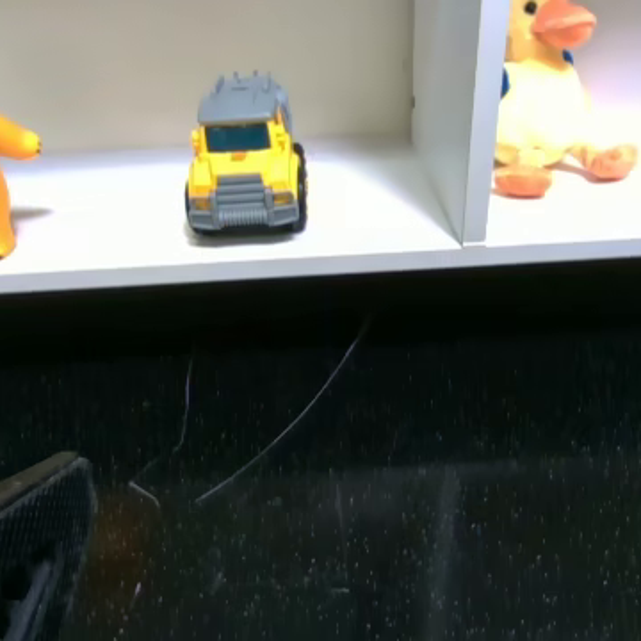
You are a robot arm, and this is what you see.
Depth estimate for the yellow plush duck at pixel 545,127, please. Answer in centimeters.
35.7 cm
Is the breadth of the yellow toy truck at pixel 248,166 smaller than 3 cm?
No
Compute the depth of the yellow toy truck at pixel 248,166 in camera coordinates. Answer in centimeters.
28.5 cm
